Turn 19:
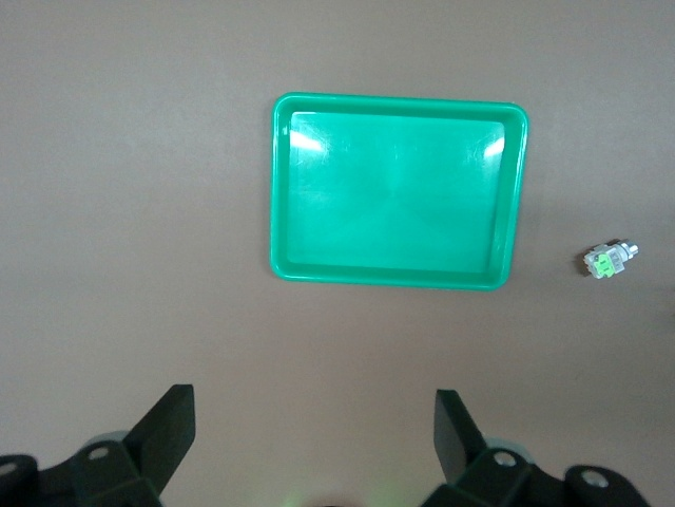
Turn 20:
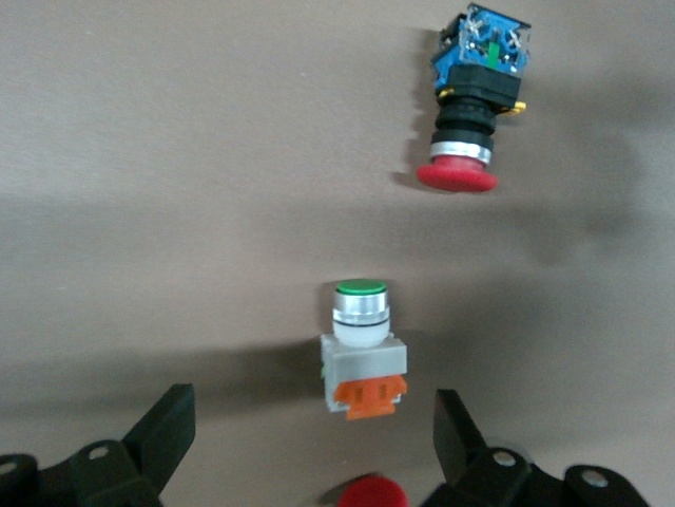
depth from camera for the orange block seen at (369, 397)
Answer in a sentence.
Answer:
The estimated depth of the orange block seen at (369, 397) from the camera is 7.6 inches.
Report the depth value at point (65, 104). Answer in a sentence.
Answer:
The camera sees point (65, 104) at a depth of 6.8 inches.
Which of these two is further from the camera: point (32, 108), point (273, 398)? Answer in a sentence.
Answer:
Of the pair point (32, 108) and point (273, 398), the one farther out is point (273, 398).
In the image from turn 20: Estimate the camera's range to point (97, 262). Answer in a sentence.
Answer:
From where the picture was taken, point (97, 262) is about 7.2 inches away.
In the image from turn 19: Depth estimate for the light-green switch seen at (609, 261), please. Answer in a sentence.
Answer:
The light-green switch seen at (609, 261) sits 22.3 inches from the camera.
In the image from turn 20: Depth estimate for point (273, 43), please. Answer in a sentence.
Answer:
The range from the camera to point (273, 43) is 7.4 inches.
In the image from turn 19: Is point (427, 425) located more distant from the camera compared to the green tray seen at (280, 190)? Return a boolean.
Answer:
true
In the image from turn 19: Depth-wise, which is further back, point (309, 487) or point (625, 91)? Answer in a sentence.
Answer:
Looking at point (309, 487) and point (625, 91), the one further back is point (309, 487).
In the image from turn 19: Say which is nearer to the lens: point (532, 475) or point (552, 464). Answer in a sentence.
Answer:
Of point (532, 475) and point (552, 464), the one in front from the camera's view is point (532, 475).
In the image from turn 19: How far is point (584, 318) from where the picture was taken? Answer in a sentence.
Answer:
The distance from the camera to point (584, 318) comes out to 24.2 inches.
